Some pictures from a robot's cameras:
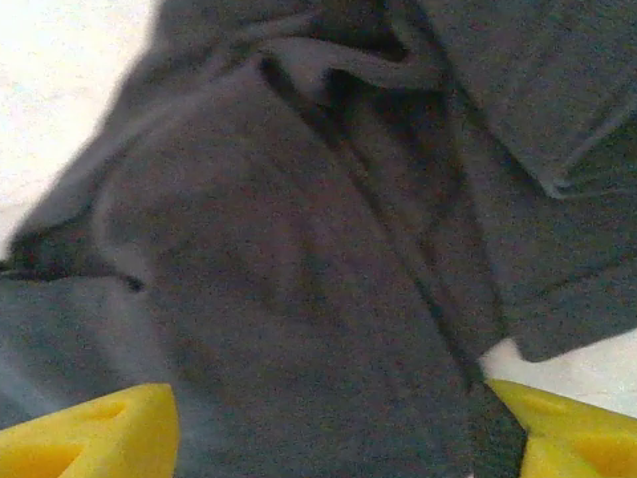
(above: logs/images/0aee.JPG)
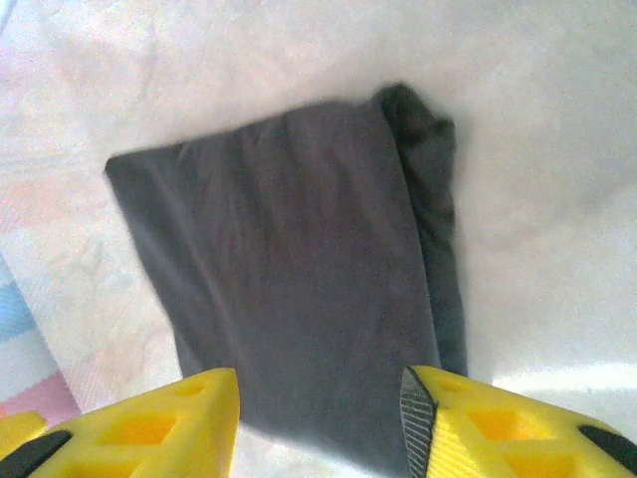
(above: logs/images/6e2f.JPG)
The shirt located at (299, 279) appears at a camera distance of 23.1 cm.
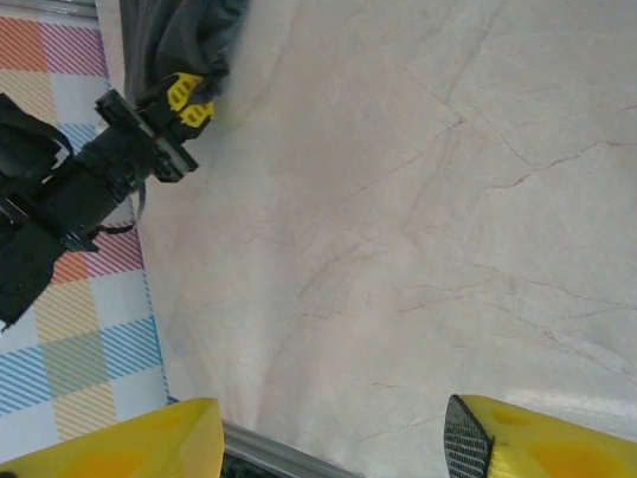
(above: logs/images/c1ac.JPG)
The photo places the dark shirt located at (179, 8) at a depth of 44.6 cm.
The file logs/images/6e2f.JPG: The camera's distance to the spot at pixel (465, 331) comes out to 22.8 cm.
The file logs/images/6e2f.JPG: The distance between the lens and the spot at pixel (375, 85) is 21.1 cm.
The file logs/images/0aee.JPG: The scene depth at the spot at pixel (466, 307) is 18.7 cm.
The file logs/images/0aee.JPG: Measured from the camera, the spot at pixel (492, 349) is 18.4 cm away.
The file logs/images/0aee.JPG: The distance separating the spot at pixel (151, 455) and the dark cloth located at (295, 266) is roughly 11.3 cm.
